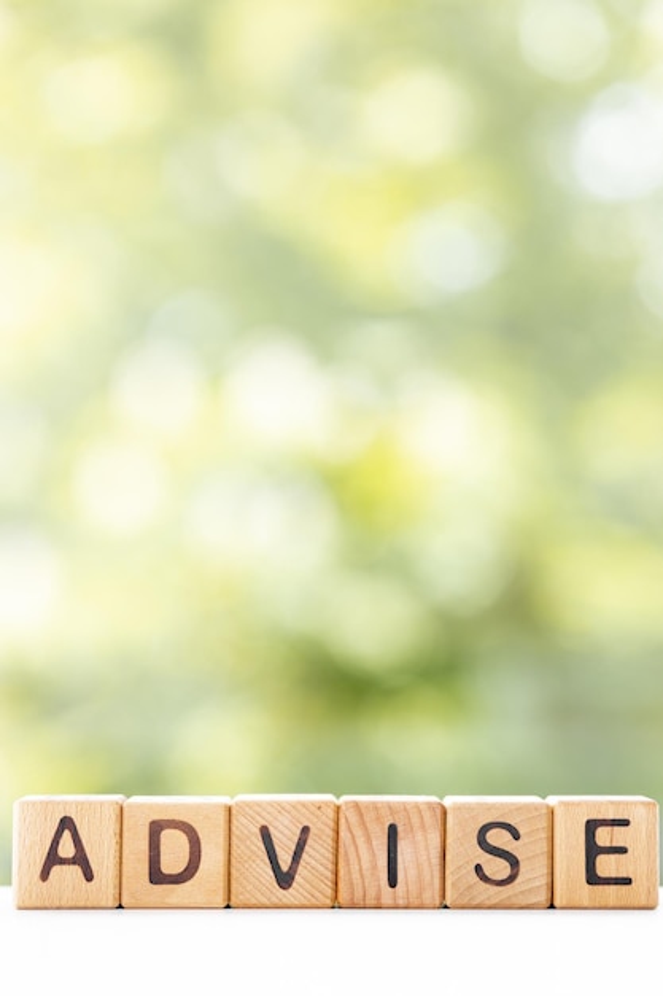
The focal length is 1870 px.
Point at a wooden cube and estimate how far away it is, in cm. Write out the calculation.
Position in the image: (604, 852)
Edge pixels: (595, 796), (614, 907)
Apparent size = sqrt((614 - 595)^2 + (907 - 796)^2) = 113 px
Actual size ≈ 2.7 cm
Distance = focal length * actual size / apparent size = 1870 * 2.7 / 113 = 44.7 cm
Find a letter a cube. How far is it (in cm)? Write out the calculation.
Position in the image: (67, 852)
Edge pixels: (51, 907), (83, 796)
Apparent size = sqrt((83 - 51)^2 + (907 - 796)^2) = 116 px
Actual size ≈ 2.7 cm
Distance = focal length * actual size / apparent size = 1870 * 2.7 / 116 = 43.5 cm
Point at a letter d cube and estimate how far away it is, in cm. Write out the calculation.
Position in the image: (175, 852)
Edge pixels: (158, 906), (193, 796)
Apparent size = sqrt((193 - 158)^2 + (906 - 796)^2) = 115 px
Actual size ≈ 2.7 cm
Distance = focal length * actual size / apparent size = 1870 * 2.7 / 115 = 43.9 cm
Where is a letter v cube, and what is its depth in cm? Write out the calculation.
Position in the image: (283, 850)
Edge pixels: (274, 906), (293, 796)
Apparent size = sqrt((293 - 274)^2 + (906 - 796)^2) = 112 px
Actual size ≈ 2.6 cm
Distance = focal length * actual size / apparent size = 1870 * 2.6 / 112 = 43.4 cm
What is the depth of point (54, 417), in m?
0.52
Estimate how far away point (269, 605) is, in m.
0.51
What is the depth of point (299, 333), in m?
0.52
